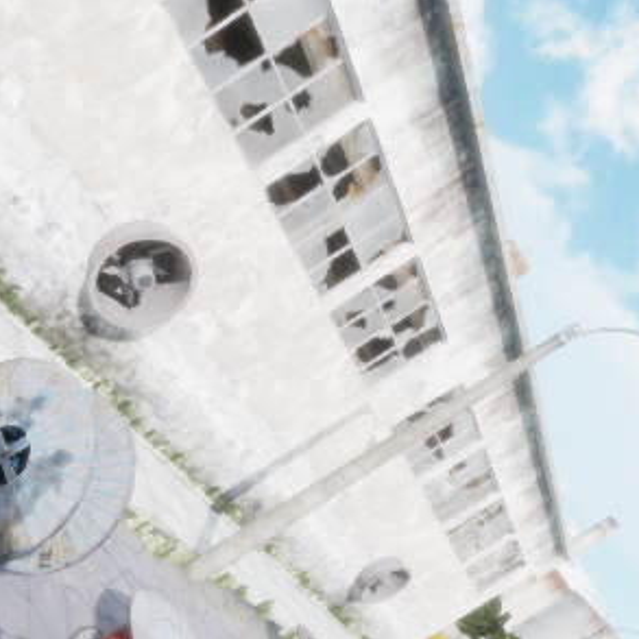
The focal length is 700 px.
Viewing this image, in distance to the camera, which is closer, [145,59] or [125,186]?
[145,59]

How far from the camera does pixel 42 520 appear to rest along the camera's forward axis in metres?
6.15

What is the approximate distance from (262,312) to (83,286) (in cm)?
430

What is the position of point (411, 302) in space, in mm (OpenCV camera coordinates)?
(2809, -481, 22845)

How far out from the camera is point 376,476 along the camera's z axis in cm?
2266

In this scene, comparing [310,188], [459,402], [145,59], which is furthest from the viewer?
[310,188]

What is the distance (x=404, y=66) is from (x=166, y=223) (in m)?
5.52

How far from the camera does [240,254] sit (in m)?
15.0

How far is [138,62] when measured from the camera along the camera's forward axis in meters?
11.7

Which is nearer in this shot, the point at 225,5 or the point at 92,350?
the point at 92,350

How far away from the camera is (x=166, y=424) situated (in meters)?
17.0

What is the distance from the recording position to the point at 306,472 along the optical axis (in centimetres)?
2081

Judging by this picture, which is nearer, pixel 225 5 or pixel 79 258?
pixel 79 258

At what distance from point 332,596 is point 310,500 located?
14.8 metres

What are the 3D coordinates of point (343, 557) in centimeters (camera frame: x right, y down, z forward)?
(79, 865, 2499)

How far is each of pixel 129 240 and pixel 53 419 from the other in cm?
668

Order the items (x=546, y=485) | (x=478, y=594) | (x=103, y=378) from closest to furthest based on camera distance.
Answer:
1. (x=103, y=378)
2. (x=546, y=485)
3. (x=478, y=594)

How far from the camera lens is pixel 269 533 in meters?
13.5

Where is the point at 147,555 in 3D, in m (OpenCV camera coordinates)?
(-3.06, 4.18, 11.82)

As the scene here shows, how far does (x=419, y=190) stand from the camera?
16233 mm

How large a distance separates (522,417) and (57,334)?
16.4 m

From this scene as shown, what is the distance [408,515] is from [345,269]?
1994 centimetres

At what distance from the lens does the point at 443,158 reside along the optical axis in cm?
1599
